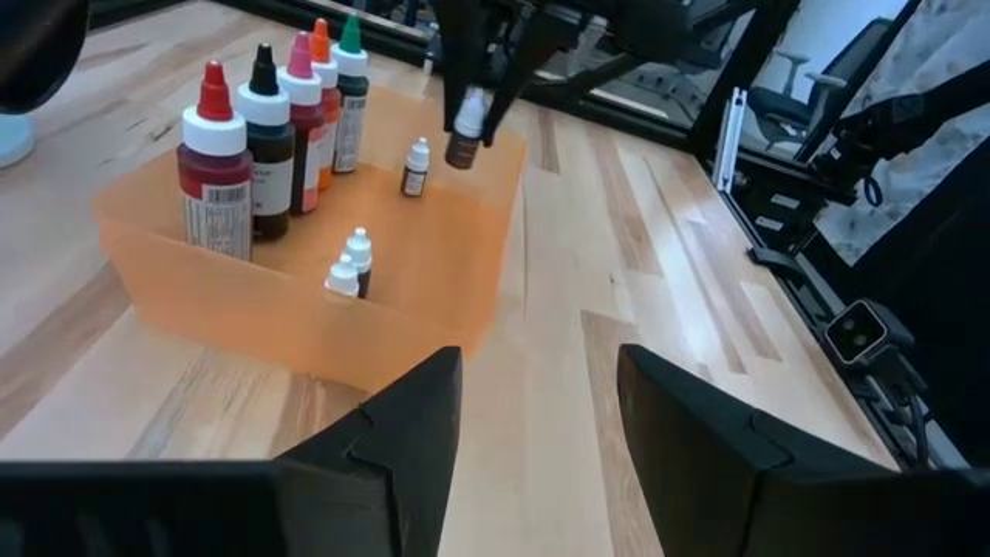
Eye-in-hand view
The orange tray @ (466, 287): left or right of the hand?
left

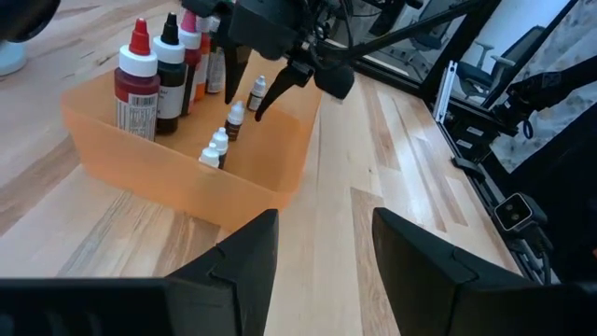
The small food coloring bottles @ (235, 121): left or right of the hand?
left

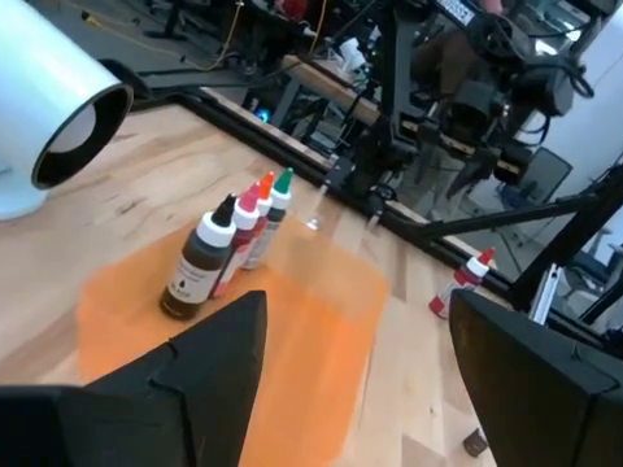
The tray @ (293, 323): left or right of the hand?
left

